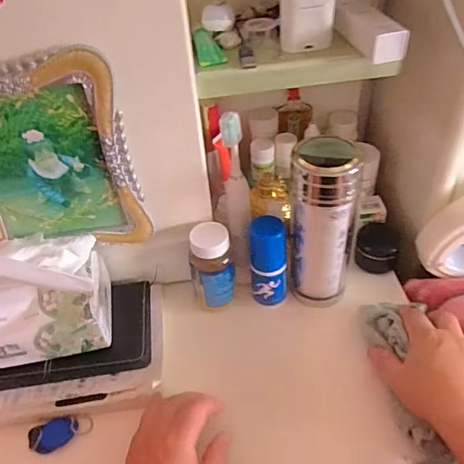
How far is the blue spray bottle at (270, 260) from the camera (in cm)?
48.5
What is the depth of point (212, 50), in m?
0.426
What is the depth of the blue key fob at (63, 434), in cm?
42.3
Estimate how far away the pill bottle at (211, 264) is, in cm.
48.5
